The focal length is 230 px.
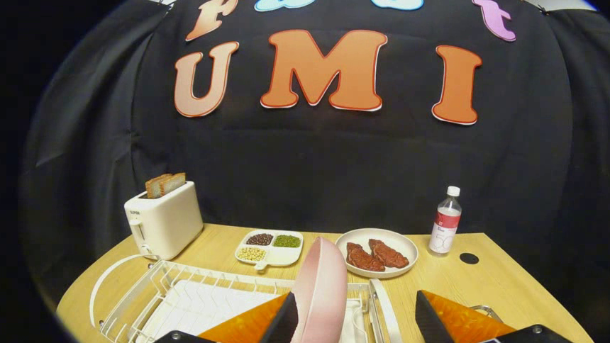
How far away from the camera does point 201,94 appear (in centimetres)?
71.2

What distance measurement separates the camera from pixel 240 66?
66.6cm

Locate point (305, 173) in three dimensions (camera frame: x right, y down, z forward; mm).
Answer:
(0, 8, 682)

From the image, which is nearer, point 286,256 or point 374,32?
point 286,256

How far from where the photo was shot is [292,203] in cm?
70.8

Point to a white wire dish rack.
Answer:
[191,306]

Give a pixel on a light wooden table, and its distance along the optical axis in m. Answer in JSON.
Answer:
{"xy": [503, 285], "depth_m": 0.278}

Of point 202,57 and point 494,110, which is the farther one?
point 202,57

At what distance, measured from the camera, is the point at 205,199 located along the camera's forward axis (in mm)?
784

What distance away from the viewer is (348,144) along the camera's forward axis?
639mm

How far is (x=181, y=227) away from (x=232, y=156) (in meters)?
0.31

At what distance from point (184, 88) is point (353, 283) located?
0.87 metres

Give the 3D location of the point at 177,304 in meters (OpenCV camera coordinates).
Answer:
(-0.237, 0.240, 0.291)

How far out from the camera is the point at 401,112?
59.1 centimetres

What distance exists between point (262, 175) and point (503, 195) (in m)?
0.78

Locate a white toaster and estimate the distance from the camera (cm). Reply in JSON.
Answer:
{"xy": [163, 223], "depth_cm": 43.6}

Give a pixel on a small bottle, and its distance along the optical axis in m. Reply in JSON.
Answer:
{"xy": [446, 220], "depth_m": 0.420}

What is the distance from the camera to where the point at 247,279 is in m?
0.30

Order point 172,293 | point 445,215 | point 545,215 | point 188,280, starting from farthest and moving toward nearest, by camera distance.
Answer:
point 545,215 > point 445,215 > point 188,280 > point 172,293

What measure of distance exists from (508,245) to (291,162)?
2.748 ft

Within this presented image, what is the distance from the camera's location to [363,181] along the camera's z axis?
25.53 inches

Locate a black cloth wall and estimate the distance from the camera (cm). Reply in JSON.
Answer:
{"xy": [347, 171], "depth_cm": 65.4}
